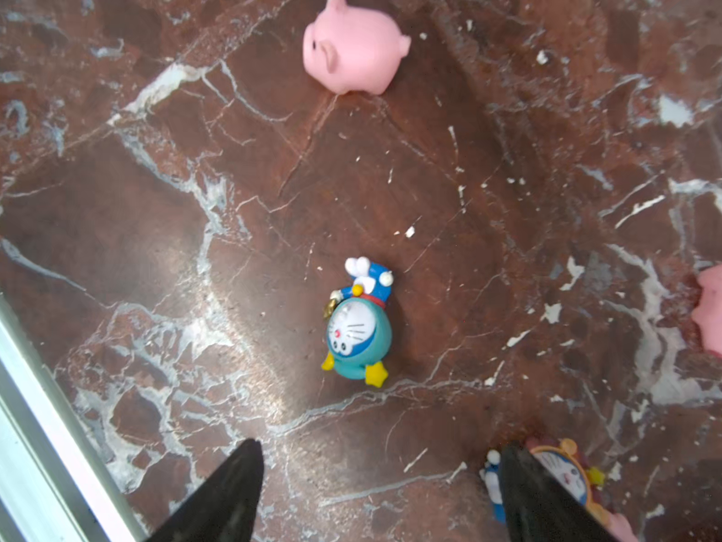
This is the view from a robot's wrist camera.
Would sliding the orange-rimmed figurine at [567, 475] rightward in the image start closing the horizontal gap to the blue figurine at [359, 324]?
no
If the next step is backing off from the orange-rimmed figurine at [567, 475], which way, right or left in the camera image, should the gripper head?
left
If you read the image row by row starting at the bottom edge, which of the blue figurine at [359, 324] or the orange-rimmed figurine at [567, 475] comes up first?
the orange-rimmed figurine
